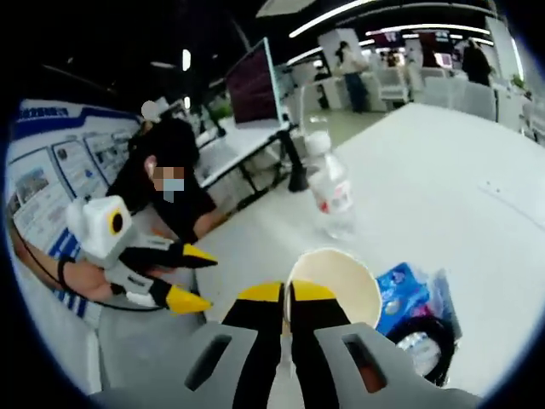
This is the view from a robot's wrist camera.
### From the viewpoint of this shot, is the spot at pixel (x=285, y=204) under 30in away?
yes

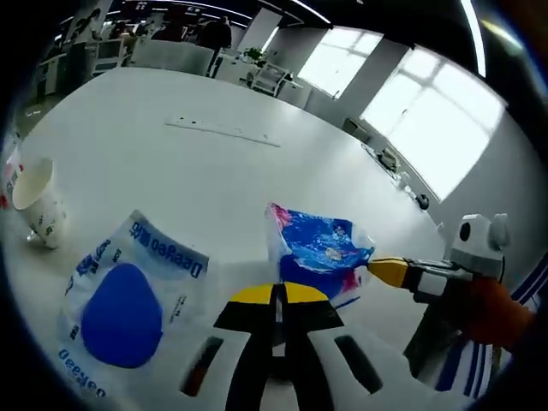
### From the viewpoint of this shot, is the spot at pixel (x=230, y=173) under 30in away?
yes

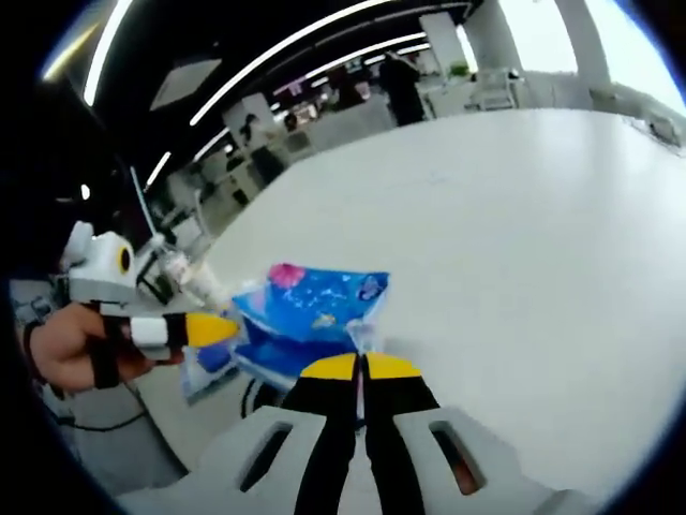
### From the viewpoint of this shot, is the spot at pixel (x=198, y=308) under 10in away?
no

